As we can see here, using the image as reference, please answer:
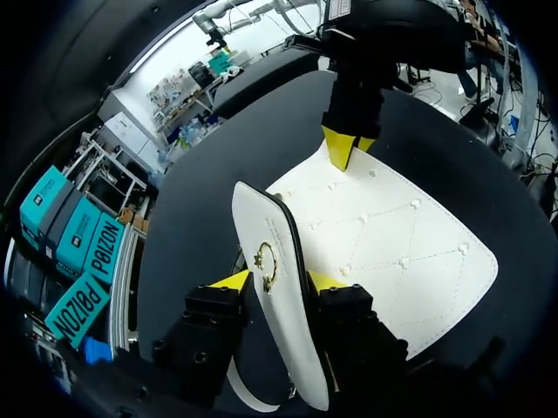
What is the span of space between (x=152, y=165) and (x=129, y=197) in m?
0.940

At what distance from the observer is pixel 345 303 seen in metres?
0.071

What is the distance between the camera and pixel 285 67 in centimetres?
78.1

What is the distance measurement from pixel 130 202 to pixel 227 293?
4209 millimetres

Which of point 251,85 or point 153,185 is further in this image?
point 153,185

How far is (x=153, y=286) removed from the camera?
11.54 inches

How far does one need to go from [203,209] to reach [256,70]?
1291 mm

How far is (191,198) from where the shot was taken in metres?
0.390

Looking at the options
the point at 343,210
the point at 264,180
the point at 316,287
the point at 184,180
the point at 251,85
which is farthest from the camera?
the point at 251,85

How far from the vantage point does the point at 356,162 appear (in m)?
0.153

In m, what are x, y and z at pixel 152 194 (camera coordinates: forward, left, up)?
(3.176, 2.622, 0.267)

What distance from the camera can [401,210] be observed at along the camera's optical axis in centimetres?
11.4

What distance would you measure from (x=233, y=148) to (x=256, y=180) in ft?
0.569

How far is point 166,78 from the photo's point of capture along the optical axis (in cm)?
320.0

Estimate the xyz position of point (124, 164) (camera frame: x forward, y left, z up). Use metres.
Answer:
(2.812, 3.271, 0.919)

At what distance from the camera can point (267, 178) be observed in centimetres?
28.7

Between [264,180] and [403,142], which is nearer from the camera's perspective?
[403,142]

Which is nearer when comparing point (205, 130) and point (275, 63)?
point (275, 63)

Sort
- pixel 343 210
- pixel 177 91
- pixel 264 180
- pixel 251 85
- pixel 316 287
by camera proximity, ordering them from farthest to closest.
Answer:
pixel 177 91 → pixel 251 85 → pixel 264 180 → pixel 343 210 → pixel 316 287

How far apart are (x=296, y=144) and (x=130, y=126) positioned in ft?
15.952

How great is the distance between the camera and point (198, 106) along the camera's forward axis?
3.793 metres

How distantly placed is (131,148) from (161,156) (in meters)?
0.868

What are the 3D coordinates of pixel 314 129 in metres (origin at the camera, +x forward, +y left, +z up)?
(0.301, -0.063, 0.138)
